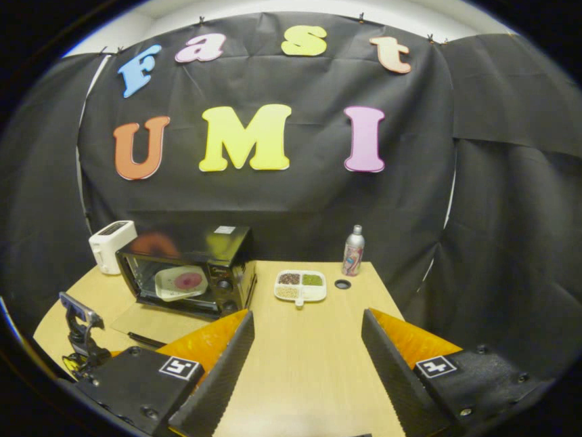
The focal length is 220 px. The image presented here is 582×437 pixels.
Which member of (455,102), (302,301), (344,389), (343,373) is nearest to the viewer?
(344,389)

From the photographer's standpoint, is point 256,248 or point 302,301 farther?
point 256,248

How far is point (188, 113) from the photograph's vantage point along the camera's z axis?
714mm

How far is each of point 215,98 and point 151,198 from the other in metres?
0.548

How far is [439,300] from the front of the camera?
2.507ft

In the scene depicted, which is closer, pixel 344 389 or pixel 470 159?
pixel 344 389

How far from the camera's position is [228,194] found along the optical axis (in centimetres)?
81.9

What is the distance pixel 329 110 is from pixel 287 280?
28.30 inches

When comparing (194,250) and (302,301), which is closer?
(194,250)

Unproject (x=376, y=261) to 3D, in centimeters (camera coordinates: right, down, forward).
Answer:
(37.6, 21.1, 88.2)

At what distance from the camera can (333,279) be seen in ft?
2.216

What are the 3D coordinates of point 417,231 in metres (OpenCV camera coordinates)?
(0.555, 0.058, 0.836)

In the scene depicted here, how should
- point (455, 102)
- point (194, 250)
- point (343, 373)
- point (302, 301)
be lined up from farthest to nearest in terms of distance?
point (455, 102)
point (302, 301)
point (194, 250)
point (343, 373)

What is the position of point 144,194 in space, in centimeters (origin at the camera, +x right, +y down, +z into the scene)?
(-66.2, -13.4, 80.5)

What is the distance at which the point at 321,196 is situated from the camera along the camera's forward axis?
0.815 m

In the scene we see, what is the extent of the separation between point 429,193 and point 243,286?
2.719 feet

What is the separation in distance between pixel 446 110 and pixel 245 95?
0.887 meters

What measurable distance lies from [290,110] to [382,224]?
63.5 centimetres

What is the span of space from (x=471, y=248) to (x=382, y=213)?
42.5 cm

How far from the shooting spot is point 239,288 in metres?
0.470

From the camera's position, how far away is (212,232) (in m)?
0.591

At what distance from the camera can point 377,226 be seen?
838 mm

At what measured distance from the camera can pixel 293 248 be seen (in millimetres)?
876
